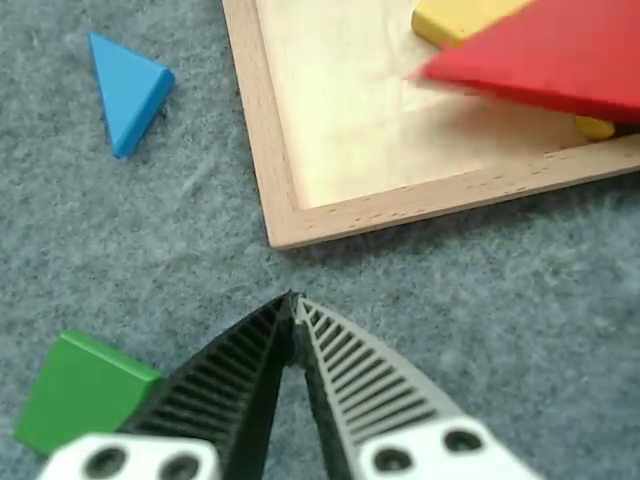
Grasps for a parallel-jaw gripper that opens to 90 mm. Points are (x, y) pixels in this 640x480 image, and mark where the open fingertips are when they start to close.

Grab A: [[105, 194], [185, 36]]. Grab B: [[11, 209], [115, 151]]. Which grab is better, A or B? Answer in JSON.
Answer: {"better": "A", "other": "finger_hits_object"}

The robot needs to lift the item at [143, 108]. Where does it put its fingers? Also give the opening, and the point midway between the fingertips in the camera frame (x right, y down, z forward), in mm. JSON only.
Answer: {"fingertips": [[86, 120], [188, 53]], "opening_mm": 42, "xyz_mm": [-63, -53, 156]}

